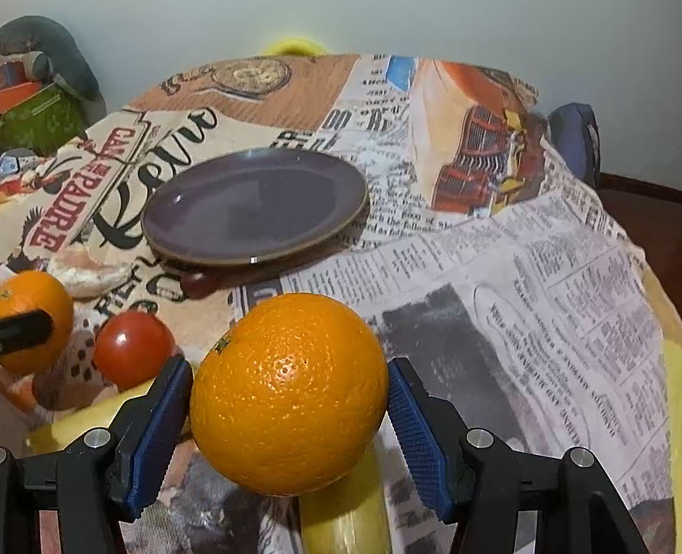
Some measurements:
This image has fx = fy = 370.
Distance (the tomato seen at 134,348, the empty dark plate seen at 254,212) ... 17 cm
the spot at 246,79 or the printed tablecloth seen at 537,297 in front ... The printed tablecloth seen at 537,297
greater camera distance (the tomato seen at 134,348, the empty dark plate seen at 254,212) ... The empty dark plate
range the spot at 242,25 to the printed tablecloth seen at 537,297 ... 133 cm
the spot at 242,25 distance to camera ... 108 cm
the spot at 559,96 rearward offset from the spot at 28,221 ... 87 cm
the spot at 390,395 camera distance ... 11 cm
the spot at 424,158 z-depth ... 36 cm
